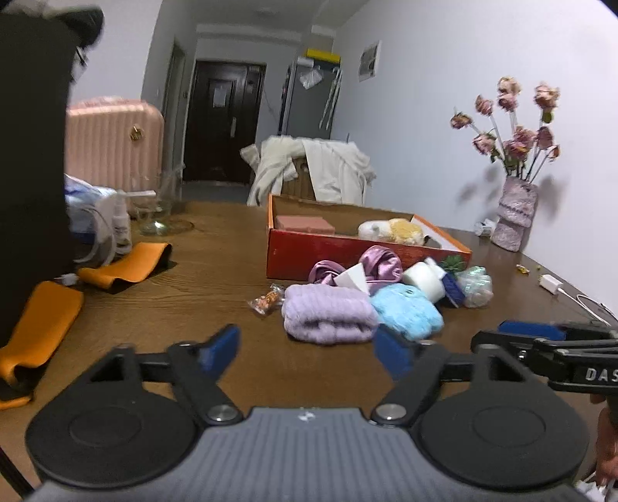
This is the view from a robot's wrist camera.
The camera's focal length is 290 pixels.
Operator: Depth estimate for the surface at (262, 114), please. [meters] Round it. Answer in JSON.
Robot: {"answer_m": 4.3}
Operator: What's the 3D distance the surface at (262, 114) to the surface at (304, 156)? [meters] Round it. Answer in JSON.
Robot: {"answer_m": 3.7}
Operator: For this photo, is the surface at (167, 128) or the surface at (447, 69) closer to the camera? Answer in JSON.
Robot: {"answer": "surface at (447, 69)"}
